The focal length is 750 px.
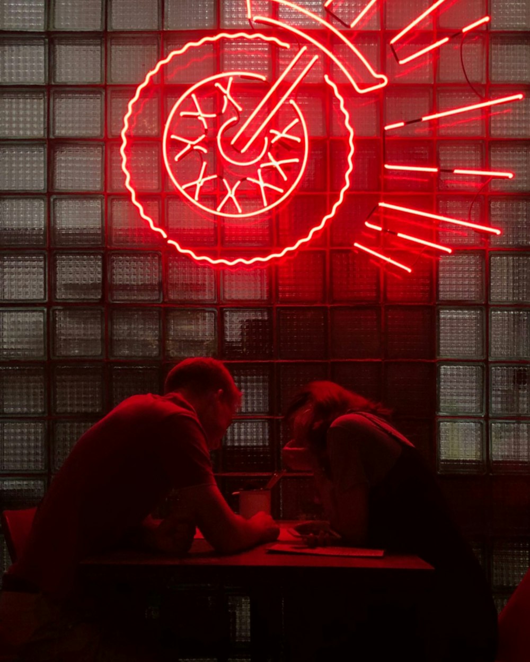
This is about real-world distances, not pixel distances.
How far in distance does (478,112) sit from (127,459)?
8.47 ft

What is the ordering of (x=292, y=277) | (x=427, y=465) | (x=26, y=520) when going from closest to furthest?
(x=427, y=465), (x=26, y=520), (x=292, y=277)

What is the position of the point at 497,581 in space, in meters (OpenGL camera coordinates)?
(1.15, -1.24, -3.71)

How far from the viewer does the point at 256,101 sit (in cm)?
377

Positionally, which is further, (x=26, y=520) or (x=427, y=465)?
(x=26, y=520)

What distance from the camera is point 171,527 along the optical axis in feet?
8.13

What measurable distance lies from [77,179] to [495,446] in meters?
2.51

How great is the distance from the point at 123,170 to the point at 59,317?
813 mm

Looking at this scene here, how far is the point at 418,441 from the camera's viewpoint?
12.2ft

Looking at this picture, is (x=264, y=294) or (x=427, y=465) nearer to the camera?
(x=427, y=465)

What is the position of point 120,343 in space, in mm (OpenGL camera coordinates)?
(-734, -63, -3777)

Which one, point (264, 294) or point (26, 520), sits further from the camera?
point (264, 294)

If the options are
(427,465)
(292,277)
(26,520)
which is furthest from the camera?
(292,277)

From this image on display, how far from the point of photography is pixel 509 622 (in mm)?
2764

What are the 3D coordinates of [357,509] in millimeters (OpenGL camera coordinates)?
(319, -615, -2574)

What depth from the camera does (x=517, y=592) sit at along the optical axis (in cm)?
279

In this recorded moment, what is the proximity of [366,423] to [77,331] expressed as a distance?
5.72 feet

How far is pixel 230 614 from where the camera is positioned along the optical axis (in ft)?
12.0

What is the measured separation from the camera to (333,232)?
3.78 m

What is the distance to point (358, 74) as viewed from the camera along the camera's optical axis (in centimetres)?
378

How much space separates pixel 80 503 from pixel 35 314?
1677 mm

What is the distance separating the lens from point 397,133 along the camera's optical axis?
3.78m

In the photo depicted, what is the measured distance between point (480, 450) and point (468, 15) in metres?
2.22
